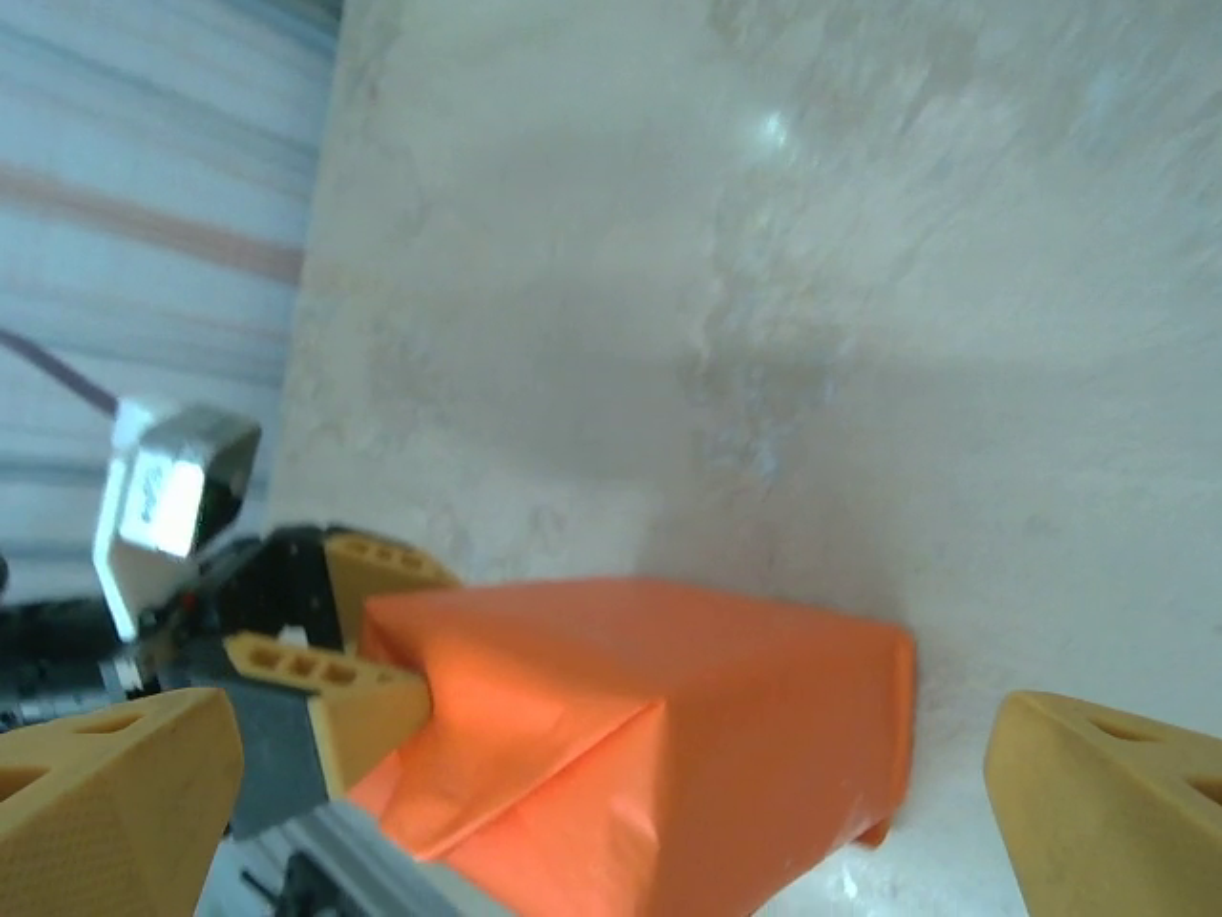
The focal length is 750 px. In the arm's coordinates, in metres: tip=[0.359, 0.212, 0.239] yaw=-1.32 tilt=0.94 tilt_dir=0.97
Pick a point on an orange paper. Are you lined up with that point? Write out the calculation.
Orange paper: pixel (642, 746)
Spot straight below the gripper: (1056, 641)
Error right in the image ~ -0.059 m
Error up in the image ~ -0.020 m
Image right, in the arm's axes = (cos(yaw), sin(yaw)) = (cos(-1.32), sin(-1.32)) = (0.248, -0.969)
Image up, in the arm's axes = (-sin(yaw), cos(yaw)) = (0.969, 0.248)
Move = error right * image right + error up * image up = -0.059 * (0.248, -0.969) + (-0.020) * (0.969, 0.248) = (-0.034, 0.052) m
New position = tip + move = (0.359, 0.212) + (-0.034, 0.052) = (0.325, 0.264) m
Length of the move = sqrt((-0.034)**2 + 0.052**2) = 0.062 m
Lined up (within 0.02 m)? 0.062 >= 0.02, so no
